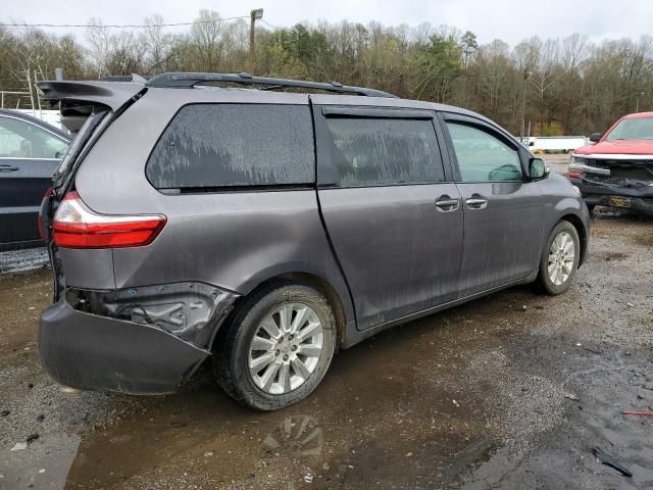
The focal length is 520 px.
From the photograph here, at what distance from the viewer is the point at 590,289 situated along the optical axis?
5113 millimetres

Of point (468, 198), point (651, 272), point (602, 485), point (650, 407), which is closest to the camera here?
point (602, 485)

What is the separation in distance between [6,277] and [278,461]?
15.1ft

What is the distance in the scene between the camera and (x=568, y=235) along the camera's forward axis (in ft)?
15.8

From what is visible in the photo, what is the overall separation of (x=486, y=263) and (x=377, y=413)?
1599 mm

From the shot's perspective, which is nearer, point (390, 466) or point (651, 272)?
point (390, 466)

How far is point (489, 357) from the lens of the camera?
11.8ft

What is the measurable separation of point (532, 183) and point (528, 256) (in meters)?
0.62

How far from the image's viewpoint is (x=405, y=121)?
11.4ft

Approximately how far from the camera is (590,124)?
68688 mm

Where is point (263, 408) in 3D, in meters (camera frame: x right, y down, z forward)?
(-0.34, 0.89, 2.82)

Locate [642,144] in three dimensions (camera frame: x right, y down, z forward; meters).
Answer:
(5.24, -1.67, 8.55)

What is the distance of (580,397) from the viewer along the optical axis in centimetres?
303

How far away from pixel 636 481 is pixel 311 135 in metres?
2.33

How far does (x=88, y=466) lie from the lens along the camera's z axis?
8.03ft

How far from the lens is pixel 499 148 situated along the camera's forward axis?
168 inches

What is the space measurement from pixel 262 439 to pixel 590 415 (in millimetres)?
1792

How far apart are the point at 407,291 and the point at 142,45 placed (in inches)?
1964

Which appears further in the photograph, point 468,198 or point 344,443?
point 468,198

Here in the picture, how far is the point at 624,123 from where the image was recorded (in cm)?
991

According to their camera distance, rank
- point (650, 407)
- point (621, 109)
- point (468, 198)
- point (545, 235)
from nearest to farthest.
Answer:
point (650, 407) → point (468, 198) → point (545, 235) → point (621, 109)

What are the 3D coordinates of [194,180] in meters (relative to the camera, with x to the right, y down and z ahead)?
(-0.65, -0.32, 2.52)

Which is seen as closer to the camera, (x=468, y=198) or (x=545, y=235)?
(x=468, y=198)
